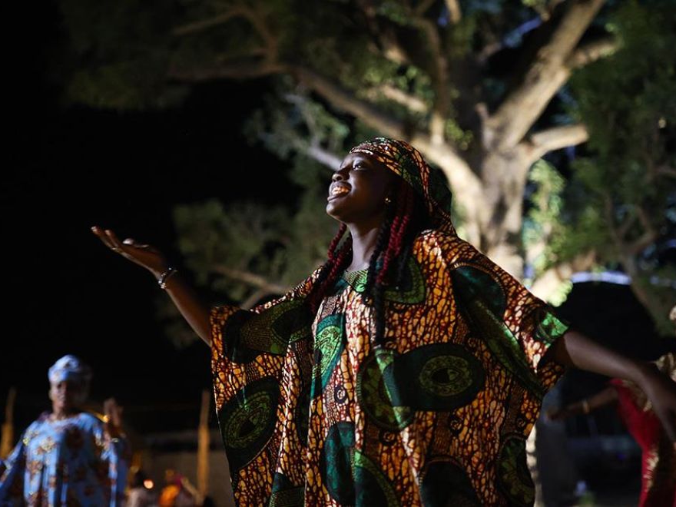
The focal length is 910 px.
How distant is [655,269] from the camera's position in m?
10.4

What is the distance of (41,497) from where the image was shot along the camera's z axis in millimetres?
5734

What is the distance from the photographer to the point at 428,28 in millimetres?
10361

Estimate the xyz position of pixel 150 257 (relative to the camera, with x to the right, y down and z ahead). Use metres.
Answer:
(-0.63, 0.01, 3.07)

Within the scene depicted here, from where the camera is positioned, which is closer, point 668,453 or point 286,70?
point 668,453

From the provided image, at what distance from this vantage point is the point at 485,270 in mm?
2658

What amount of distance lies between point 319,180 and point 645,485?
10.2 metres

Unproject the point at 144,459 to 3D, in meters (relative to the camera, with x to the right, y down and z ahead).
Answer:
(-3.45, 3.67, 16.13)

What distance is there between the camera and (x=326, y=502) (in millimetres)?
2655

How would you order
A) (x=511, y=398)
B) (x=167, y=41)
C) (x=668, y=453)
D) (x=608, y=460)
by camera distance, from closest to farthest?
(x=511, y=398) → (x=668, y=453) → (x=167, y=41) → (x=608, y=460)

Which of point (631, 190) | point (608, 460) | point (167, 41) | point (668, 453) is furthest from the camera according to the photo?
point (608, 460)

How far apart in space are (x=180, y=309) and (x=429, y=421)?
41.0 inches

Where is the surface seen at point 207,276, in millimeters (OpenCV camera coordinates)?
(-2018, 351, 14044)

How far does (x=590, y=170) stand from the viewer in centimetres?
977

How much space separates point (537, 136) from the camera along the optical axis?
10611mm

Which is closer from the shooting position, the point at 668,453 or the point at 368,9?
the point at 668,453

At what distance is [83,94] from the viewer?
11300 millimetres

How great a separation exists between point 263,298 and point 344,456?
1351 centimetres

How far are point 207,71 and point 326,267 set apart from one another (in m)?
8.84

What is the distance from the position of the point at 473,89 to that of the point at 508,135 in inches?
34.9

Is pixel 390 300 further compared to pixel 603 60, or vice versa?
pixel 603 60

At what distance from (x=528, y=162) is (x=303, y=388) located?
7916 millimetres

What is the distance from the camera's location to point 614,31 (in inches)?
395
